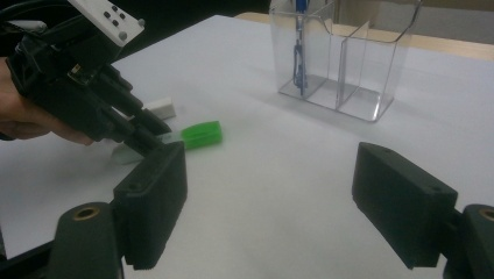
(1) What would you say the width of the bright green cap at (x=203, y=135) is?
Solution: Looks like 24 millimetres.
(2) Need to know how long the bright green cap at (x=203, y=135) is before moving on.
Solution: 41 millimetres or so.
(3) Which would the camera see as farther away: the holder at (x=340, y=42) or the bright green cap at (x=203, y=135)?
Solution: That would be the bright green cap.
(4) I'd like to know the distance between the bright green cap at (x=203, y=135) and the holder at (x=340, y=42).
Solution: It's about 163 millimetres.
